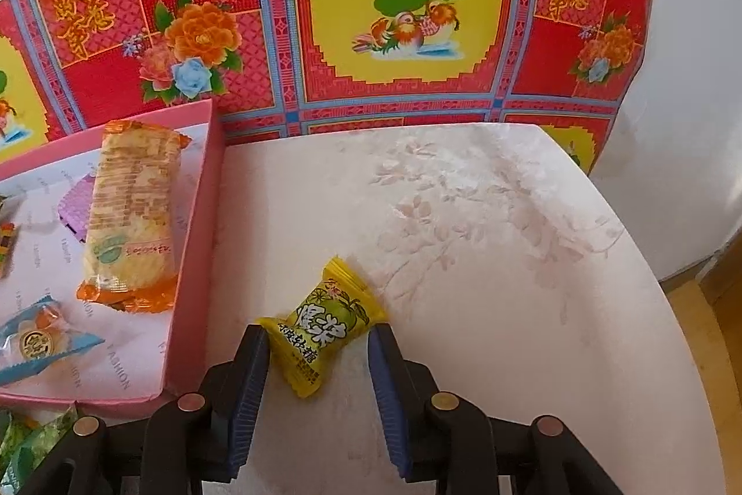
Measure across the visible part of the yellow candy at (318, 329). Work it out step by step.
True size ≈ 4.5 cm
Edge pixels: (276, 365), (369, 287)
Apparent size = √((369 - 276)² + (365 - 287)²) = 121 px
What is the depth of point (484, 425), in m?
0.07
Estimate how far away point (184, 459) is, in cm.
5.8
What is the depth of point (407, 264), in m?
0.15
